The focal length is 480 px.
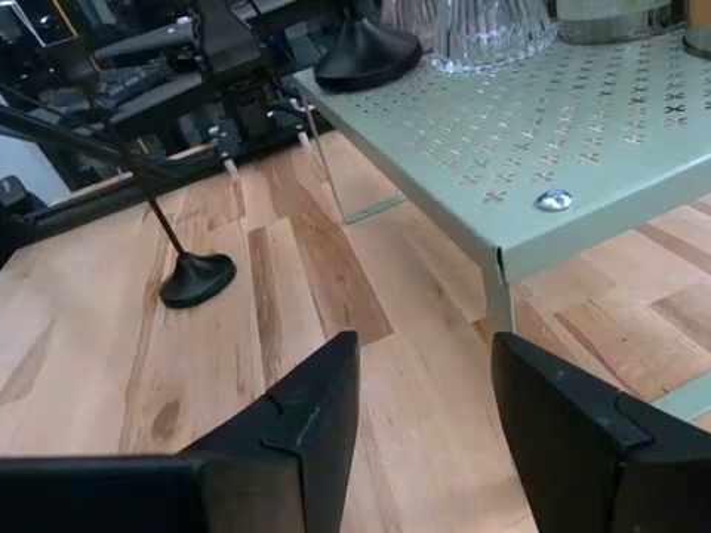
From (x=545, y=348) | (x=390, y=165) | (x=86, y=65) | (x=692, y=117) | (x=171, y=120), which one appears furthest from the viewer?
(x=171, y=120)

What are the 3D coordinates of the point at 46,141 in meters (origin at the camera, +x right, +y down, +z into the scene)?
(-0.387, -0.157, 0.628)

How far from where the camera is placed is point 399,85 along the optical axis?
26.6cm

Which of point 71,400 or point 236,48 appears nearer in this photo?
point 71,400

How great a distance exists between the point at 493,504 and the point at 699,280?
180mm

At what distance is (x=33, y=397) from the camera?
1.228 feet

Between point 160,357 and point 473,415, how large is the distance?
24.0 cm

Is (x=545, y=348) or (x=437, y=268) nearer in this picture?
(x=545, y=348)

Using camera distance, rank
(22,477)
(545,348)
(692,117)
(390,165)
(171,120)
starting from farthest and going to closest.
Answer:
(171,120) > (545,348) > (390,165) > (692,117) > (22,477)

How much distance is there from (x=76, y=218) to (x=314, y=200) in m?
0.372

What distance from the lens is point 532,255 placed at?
12.1 cm

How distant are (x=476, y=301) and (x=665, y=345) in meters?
0.111

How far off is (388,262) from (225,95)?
0.403 m

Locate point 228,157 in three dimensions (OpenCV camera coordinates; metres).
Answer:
(-0.169, -0.147, 0.659)

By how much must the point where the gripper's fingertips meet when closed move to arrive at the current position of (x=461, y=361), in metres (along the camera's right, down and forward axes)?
(0.043, 0.036, 0.164)

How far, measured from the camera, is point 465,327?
0.292 m

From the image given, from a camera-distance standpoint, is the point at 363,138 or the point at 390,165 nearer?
the point at 390,165

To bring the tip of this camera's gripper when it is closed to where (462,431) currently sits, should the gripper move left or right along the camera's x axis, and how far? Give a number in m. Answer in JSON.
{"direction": "right", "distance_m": 0.035}

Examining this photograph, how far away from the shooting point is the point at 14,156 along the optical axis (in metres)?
1.985

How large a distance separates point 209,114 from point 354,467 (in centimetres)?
93.9

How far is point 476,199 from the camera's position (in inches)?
5.54

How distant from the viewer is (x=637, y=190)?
12.2 cm

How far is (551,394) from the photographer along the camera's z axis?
0.074 m

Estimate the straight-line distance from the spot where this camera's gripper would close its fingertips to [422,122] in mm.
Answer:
129

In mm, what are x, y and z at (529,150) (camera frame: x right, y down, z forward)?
(58, -39, 156)

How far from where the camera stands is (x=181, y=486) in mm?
35

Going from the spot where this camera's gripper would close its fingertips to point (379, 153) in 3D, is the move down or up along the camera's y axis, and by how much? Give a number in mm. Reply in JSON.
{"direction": "up", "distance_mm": 65}
